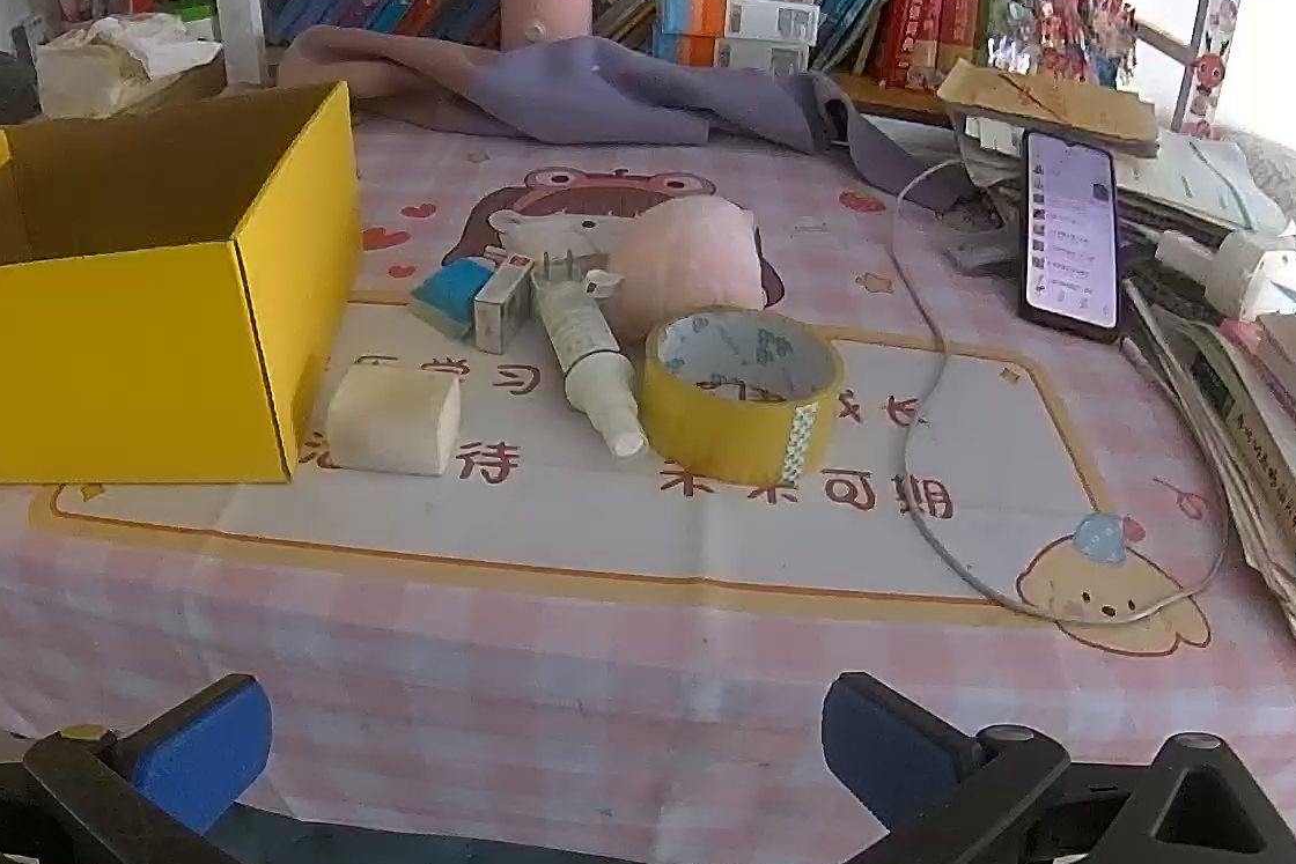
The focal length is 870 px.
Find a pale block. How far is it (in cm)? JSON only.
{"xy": [394, 421], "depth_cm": 35.9}
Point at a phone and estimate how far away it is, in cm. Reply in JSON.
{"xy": [1072, 240], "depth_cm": 48.6}
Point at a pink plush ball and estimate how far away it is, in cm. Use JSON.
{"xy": [692, 259], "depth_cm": 39.1}
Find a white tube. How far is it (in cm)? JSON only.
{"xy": [587, 348], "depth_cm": 38.9}
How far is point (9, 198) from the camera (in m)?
0.458
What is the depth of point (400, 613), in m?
0.315
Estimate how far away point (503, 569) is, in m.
0.333
